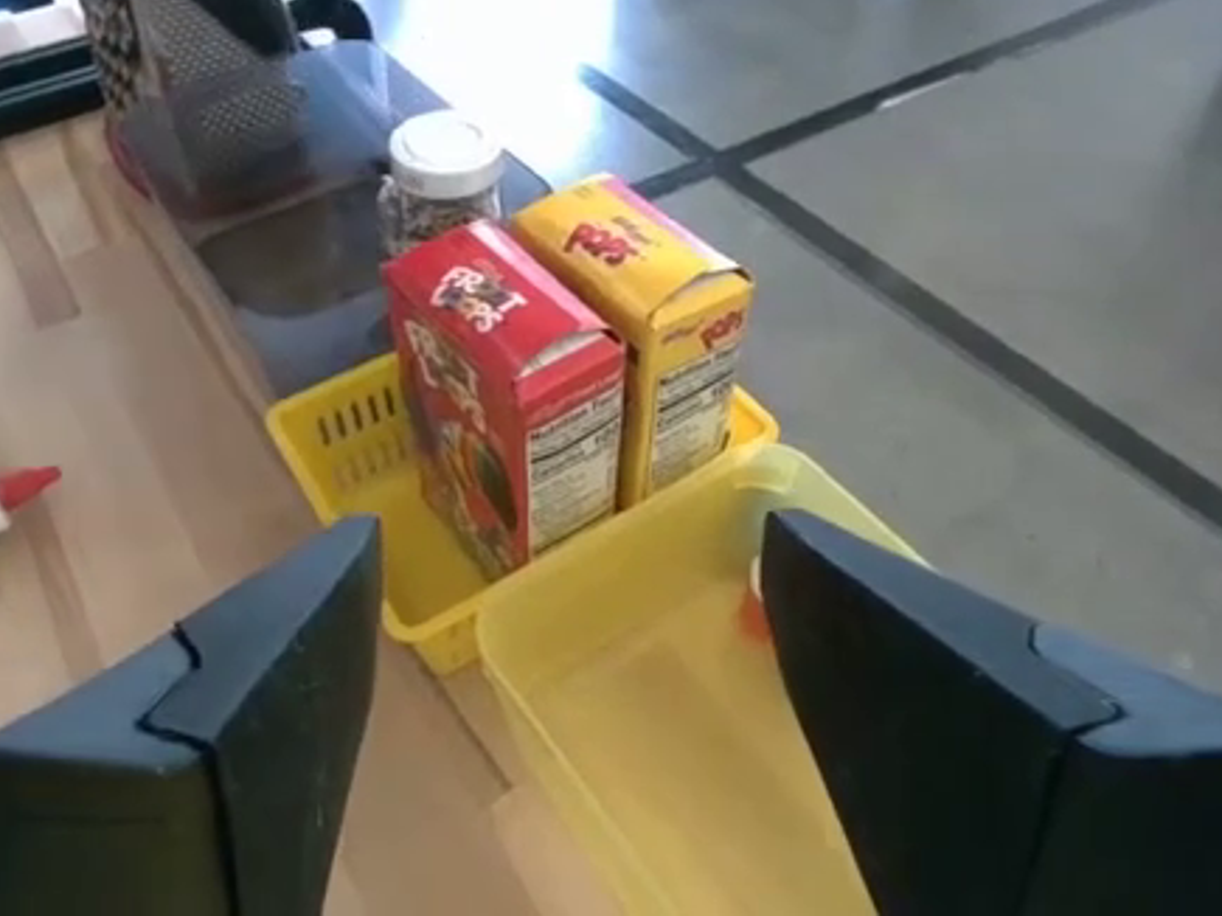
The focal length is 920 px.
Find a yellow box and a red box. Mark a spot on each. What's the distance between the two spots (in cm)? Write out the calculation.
Yellow box: at (653, 327), depth ≈ 25.8 cm
Red box: at (518, 397), depth ≈ 24.8 cm
Gap in the image plane ≈ 4.3 cm
Depth gap = 25.8 − 24.8 = 1.0 cm
Straight-line distance = √(gap in the image plane² + depth gap²) = √(4.3² + 1.0²) = 4.4 cm
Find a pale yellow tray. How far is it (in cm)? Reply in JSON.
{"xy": [653, 720], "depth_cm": 30.5}
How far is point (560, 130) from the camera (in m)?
2.166
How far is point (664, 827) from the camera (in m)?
0.282
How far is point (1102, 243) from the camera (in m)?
1.825
